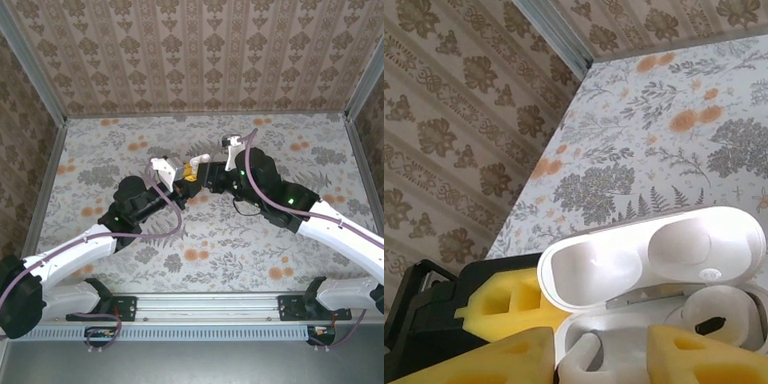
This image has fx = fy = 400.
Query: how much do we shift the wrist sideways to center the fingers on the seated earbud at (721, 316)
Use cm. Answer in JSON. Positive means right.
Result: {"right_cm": 3}
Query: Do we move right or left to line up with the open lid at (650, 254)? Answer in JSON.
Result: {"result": "right"}
